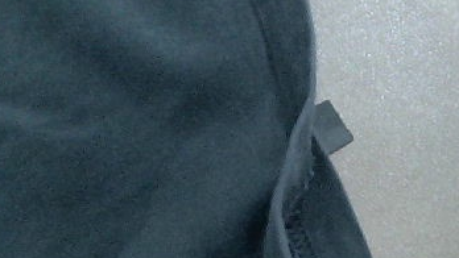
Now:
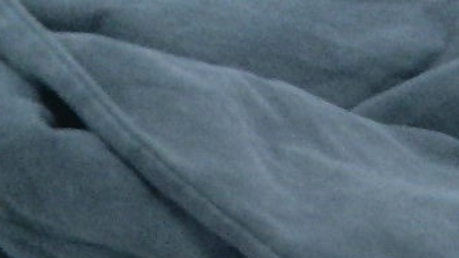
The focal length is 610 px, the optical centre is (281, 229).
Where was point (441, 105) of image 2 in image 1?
out of view
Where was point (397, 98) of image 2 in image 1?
out of view
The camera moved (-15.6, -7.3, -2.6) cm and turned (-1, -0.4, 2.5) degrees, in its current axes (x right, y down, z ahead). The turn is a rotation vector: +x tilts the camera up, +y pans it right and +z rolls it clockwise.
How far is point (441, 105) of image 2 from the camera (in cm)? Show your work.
Match in image 1: out of view, so can't triangulate
Estimated depth: about 22.0 cm
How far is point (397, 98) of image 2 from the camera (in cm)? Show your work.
Match in image 1: out of view, so can't triangulate
Estimated depth: about 22.4 cm
